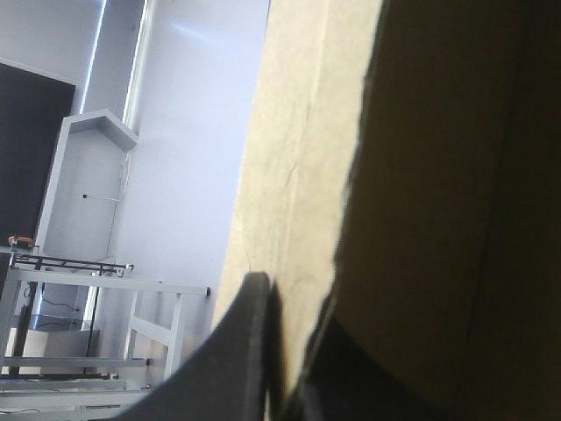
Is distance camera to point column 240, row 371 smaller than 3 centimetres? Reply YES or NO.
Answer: NO
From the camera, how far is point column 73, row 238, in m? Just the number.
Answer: 2.853
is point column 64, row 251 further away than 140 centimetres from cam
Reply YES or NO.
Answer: YES
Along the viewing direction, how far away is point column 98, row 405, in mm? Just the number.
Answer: 1703
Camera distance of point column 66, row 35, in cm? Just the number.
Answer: 307.9
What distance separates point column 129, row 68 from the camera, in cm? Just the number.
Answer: 328.5
